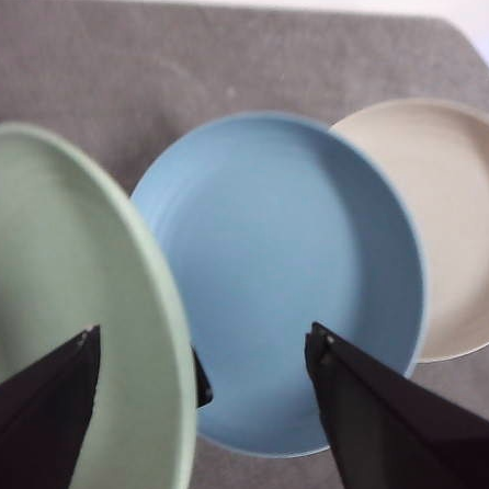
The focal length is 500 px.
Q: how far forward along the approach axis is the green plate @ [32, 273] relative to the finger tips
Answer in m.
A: approximately 0.106 m
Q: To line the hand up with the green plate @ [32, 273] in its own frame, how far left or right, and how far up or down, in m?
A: left by 0.083 m, down by 0.028 m
